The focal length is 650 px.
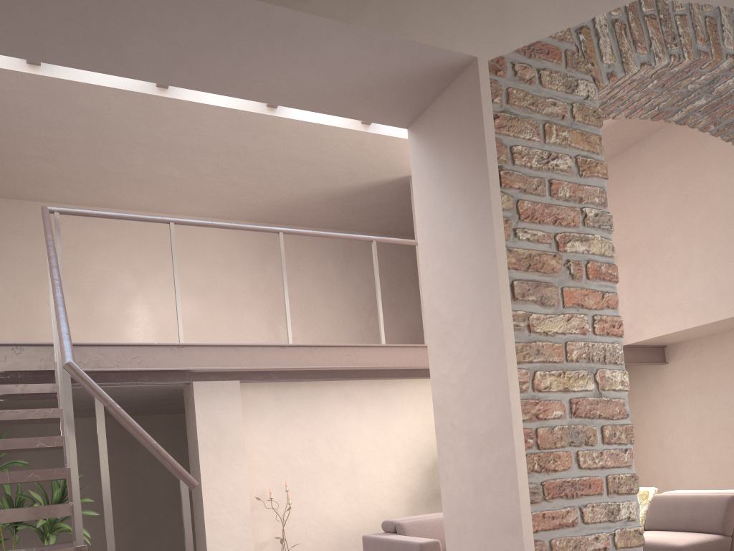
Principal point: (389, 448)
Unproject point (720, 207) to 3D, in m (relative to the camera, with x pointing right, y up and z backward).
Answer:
(3.06, 2.22, -5.98)

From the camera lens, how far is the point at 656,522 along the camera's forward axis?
568cm

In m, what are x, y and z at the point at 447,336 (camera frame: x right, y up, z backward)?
(0.18, 0.34, -1.95)

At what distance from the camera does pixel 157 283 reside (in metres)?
7.33

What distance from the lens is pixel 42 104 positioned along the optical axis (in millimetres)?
5139

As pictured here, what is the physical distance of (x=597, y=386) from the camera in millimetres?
1865

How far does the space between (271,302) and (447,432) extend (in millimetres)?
6412

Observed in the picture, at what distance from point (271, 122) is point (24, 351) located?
2921mm

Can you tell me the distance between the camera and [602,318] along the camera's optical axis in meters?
1.89

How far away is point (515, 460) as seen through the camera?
1705 millimetres

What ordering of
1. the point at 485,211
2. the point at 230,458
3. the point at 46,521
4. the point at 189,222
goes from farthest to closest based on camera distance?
the point at 230,458 > the point at 189,222 > the point at 46,521 > the point at 485,211

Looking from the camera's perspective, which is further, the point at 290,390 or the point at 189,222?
the point at 290,390

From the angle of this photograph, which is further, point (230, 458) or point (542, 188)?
point (230, 458)

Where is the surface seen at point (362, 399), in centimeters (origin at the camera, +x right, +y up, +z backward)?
(-26, 49, -641)

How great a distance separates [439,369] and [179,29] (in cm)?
109

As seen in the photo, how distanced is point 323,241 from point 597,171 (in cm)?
681

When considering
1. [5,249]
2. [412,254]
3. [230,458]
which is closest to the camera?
[230,458]

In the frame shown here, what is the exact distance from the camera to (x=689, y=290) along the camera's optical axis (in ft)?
20.8

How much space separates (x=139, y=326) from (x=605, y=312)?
21.0 ft

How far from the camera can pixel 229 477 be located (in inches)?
219

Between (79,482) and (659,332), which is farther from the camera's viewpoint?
(79,482)

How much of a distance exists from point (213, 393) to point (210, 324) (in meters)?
2.32

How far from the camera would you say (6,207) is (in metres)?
6.69
